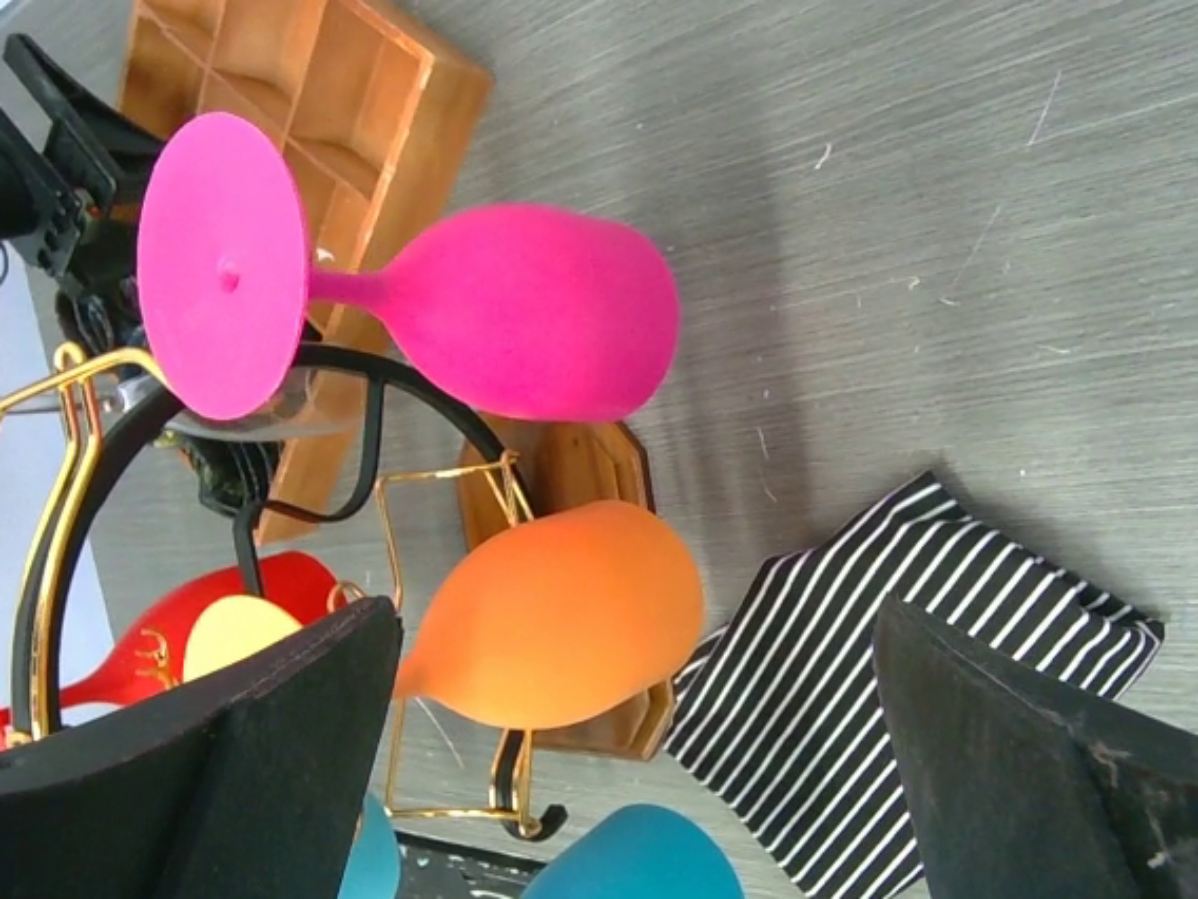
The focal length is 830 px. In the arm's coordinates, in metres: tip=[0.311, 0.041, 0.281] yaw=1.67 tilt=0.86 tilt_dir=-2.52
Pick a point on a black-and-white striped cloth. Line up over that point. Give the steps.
Black-and-white striped cloth: pixel (779, 722)
Spot straight below the gripper: (931, 478)
Offset right in the picture: about -0.068 m
Offset up in the picture: about -0.126 m
Picture right, in the arm's axes = (cos(yaw), sin(yaw)) = (cos(1.67), sin(1.67)) = (-0.099, 0.995)
Picture up, in the arm's axes = (-sin(yaw), cos(yaw)) = (-0.995, -0.099)
Move = offset right * picture right + offset up * picture up = -0.068 * (-0.099, 0.995) + (-0.126) * (-0.995, -0.099) = (0.132, -0.055) m
Goal = tip + move = (0.311, 0.041) + (0.132, -0.055) = (0.443, -0.014) m
Length of the move = sqrt(0.132^2 + (-0.055)^2) = 0.143 m
Lined up before moving (within 0.02 m)? 0.143 >= 0.02, so no
